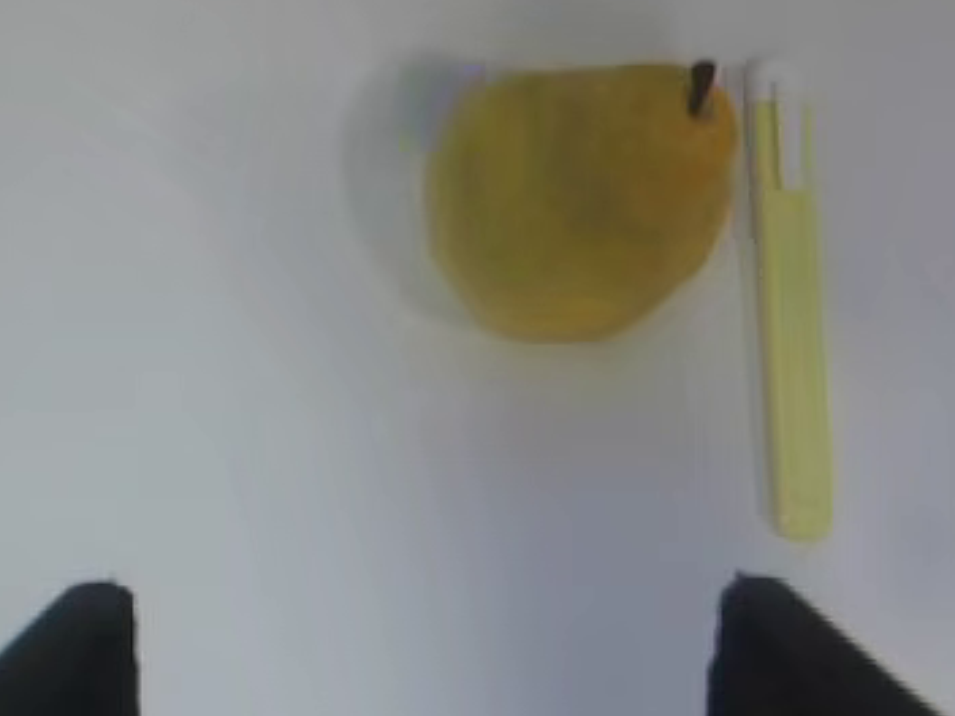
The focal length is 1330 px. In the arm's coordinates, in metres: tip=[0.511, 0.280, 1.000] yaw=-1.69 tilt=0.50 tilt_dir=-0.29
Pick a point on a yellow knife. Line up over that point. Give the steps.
Yellow knife: at (785, 299)
Where the gripper would land: (329, 556)
Gap right in the picture ≈ 0.122 m
Gap up in the picture ≈ 0.070 m
Picture right, in the arm's axes = (cos(yaw), sin(yaw)) = (cos(-1.69), sin(-1.69)) = (-0.119, -0.993)
Picture up, in the arm's axes = (-sin(yaw), cos(yaw)) = (0.993, -0.119)
Move = gap right · picture right + gap up · picture up = 0.122 · (-0.119, -0.993) + 0.070 · (0.993, -0.119) = (0.055, -0.129) m
Goal = tip + move = (0.511, 0.280) + (0.055, -0.129) = (0.566, 0.151) m
Length of the move = √(0.055² + (-0.129)²) = 0.140 m
Lined up before moving (within 0.02 m)? 0.140 ≥ 0.02, so no
